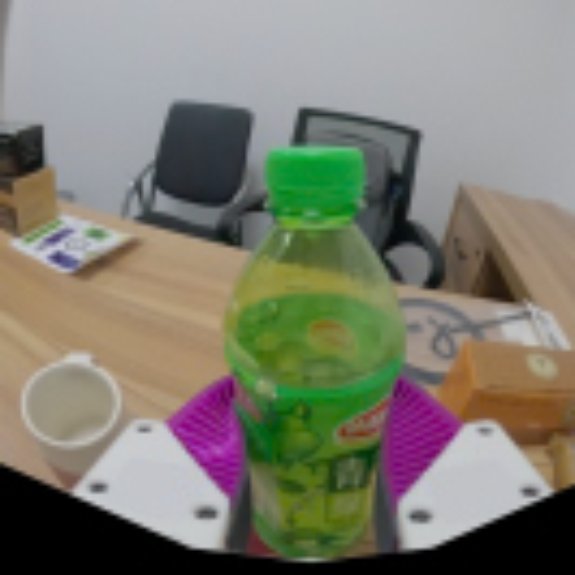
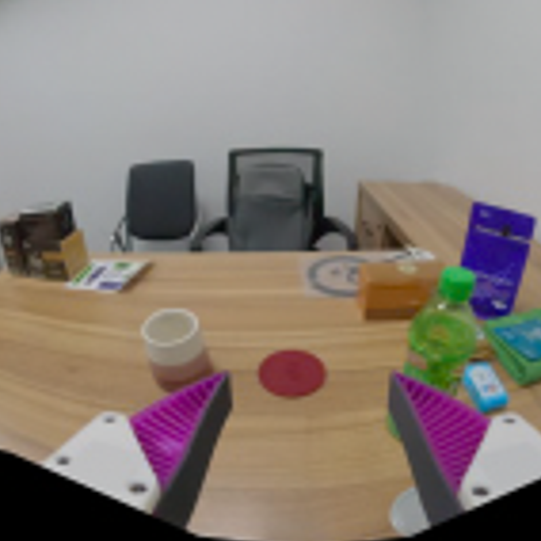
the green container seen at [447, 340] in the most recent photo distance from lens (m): 0.241
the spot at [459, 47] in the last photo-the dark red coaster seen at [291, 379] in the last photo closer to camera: dark red coaster seen at [291, 379] in the last photo
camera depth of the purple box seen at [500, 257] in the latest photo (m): 0.453
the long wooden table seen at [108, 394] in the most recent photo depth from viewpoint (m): 0.387
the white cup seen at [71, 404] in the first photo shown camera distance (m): 0.235
